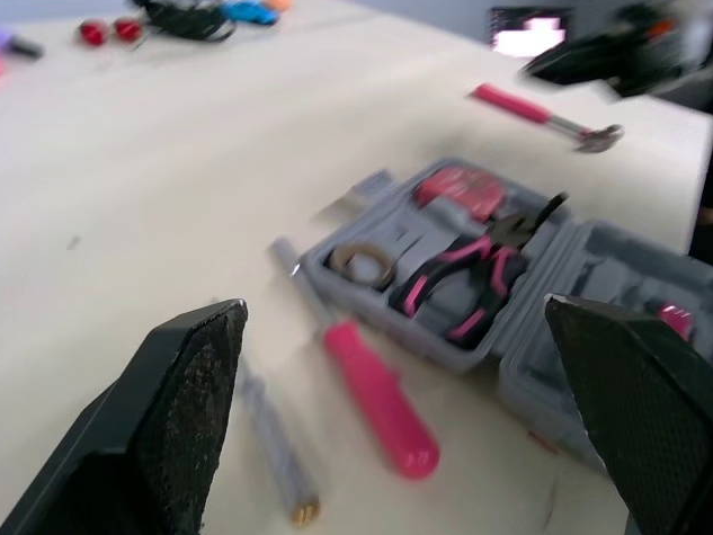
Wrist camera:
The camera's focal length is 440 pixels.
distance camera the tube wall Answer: tube wall not found
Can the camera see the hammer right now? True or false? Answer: true
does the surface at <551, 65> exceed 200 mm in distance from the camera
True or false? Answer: true
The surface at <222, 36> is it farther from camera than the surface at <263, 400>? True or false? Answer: true
